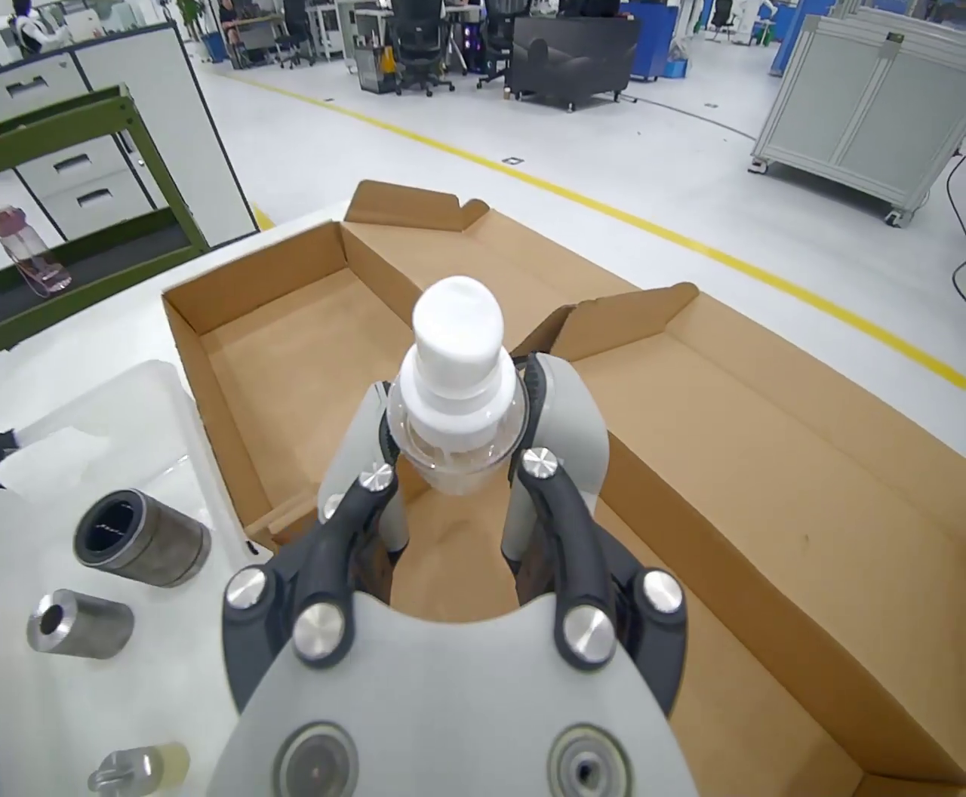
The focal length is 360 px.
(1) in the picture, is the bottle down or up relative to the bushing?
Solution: up
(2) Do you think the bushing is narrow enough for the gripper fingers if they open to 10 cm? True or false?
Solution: true
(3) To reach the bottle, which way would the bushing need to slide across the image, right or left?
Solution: right
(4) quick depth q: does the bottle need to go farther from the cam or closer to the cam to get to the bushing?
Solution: farther
